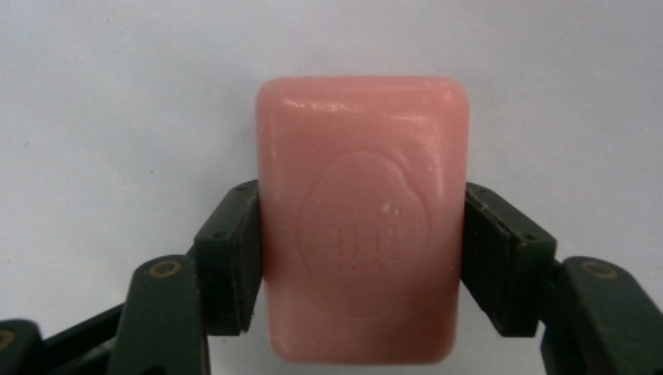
### How far is the surface at <116, 186> from me, looking through this camera in millimeters?
111

### Find the distance between the surface at <61, 299> and the camera. (Unit: millimeters)
118

### How far does the camera sit from the pink soap at pixel <363, 219> in millimeters?
75

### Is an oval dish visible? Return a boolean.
false

